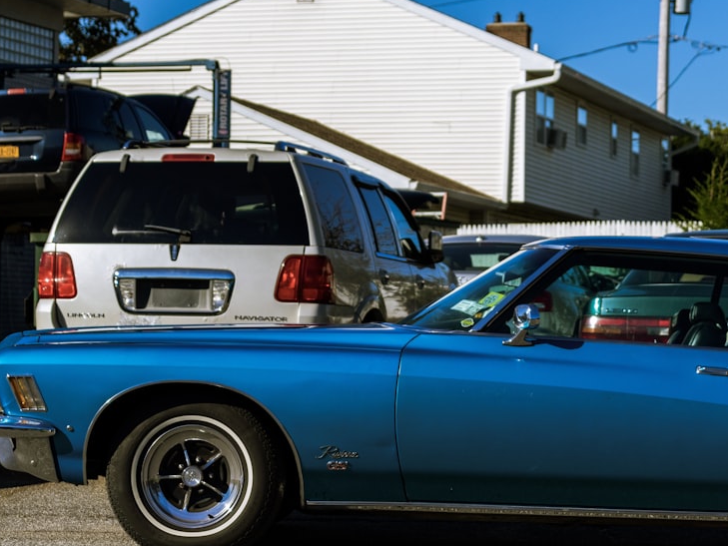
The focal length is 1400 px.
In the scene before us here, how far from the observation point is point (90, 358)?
6101 mm

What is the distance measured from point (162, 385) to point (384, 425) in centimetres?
99

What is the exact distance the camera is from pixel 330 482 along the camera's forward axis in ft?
19.4

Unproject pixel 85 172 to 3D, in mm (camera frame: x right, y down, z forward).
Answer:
(-1752, -634, 8819)

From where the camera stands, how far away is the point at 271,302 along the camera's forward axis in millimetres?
8518

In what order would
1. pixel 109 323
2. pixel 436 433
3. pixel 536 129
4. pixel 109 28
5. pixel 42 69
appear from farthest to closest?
1. pixel 109 28
2. pixel 536 129
3. pixel 42 69
4. pixel 109 323
5. pixel 436 433

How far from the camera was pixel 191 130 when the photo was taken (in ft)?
105

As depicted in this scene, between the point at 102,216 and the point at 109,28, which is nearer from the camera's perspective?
the point at 102,216

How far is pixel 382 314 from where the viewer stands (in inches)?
389

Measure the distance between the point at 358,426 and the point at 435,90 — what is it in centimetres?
2765

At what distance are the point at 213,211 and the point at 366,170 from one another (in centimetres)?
1967

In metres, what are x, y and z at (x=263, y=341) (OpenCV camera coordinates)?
(-0.44, 0.30, 6.10)

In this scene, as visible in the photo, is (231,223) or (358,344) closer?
(358,344)

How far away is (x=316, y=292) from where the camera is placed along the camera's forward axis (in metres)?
8.57

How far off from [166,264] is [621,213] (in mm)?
33129

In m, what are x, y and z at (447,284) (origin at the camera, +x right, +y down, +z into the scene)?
(0.72, 0.10, 12.13)

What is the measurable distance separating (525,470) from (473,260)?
10.6 m

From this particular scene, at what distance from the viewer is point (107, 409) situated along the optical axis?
6.07m

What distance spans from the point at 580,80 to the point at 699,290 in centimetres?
2788

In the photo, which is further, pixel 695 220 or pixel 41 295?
pixel 695 220

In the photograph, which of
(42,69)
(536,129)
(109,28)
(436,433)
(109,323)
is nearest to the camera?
(436,433)

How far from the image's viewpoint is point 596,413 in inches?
227

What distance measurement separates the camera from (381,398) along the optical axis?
231 inches
